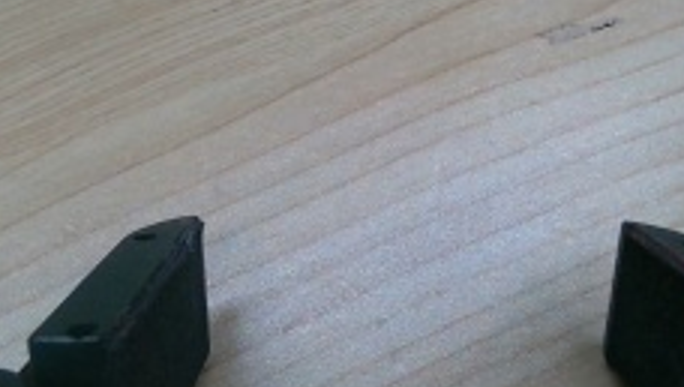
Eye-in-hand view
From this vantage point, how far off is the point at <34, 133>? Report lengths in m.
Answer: roughly 0.129 metres
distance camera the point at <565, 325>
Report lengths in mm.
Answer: roughly 107 millimetres
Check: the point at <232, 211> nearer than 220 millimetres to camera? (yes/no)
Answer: yes
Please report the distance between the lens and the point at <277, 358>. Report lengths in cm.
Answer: roughly 10.4 centimetres
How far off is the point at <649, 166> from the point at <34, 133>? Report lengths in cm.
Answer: roughly 12.0 centimetres
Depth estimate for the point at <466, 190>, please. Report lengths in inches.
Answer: roughly 4.8 inches
